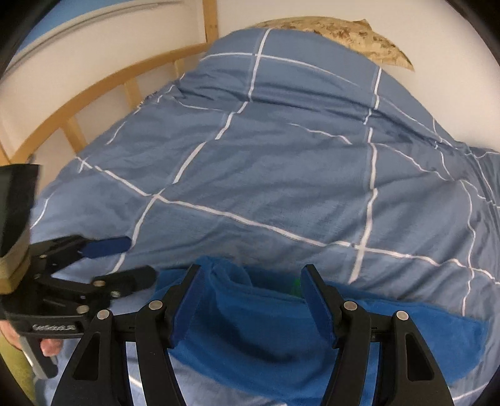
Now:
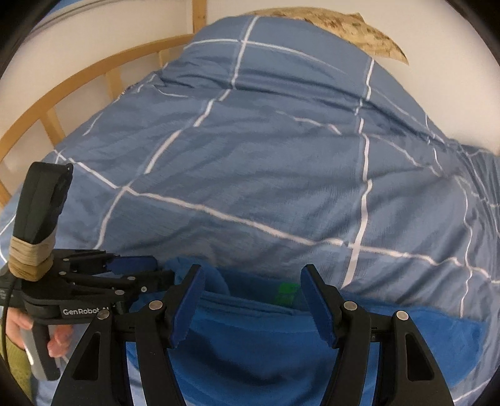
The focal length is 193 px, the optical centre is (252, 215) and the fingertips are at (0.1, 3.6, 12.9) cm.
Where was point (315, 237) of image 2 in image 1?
[325, 240]
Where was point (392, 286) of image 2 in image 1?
[395, 283]
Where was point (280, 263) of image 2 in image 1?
[295, 262]
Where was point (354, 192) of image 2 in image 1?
[360, 200]
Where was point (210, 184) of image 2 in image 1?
[235, 194]
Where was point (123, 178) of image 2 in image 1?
[152, 186]
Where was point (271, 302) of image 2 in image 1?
[288, 293]
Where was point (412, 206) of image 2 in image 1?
[415, 211]
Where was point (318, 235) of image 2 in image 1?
[328, 238]
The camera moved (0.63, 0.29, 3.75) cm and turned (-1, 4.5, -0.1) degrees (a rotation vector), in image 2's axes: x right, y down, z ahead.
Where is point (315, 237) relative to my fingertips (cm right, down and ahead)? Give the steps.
Same point in image 1: (325, 240)
Lens distortion: small
With the camera's turn undone = (325, 240) rotated by (1, -4.5, 0.1) degrees = (308, 236)
Parallax in x = 308 − 315 = -7 px, too small to triangulate
Depth ≈ 21.1 cm
Right of the camera ≈ 7.2 cm
Down from the camera ≈ 2.6 cm
From the fingertips = (right, down, depth) − fingertips = (7.2, 2.6, 21.1) − (0.1, 3.6, 12.9) = (7.1, -1.0, 8.2) cm
Between the fingers? no
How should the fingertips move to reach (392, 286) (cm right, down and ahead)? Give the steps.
Same point in image 1: (395, 283)
Lens distortion: too large to triangulate
Depth ≈ 18.6 cm
Right of the camera ≈ 18.0 cm
Down from the camera ≈ 9.1 cm
From the fingertips = (right, down, depth) − fingertips = (18.0, 9.1, 18.6) − (0.1, 3.6, 12.9) = (17.9, 5.5, 5.7) cm
Between the fingers? no
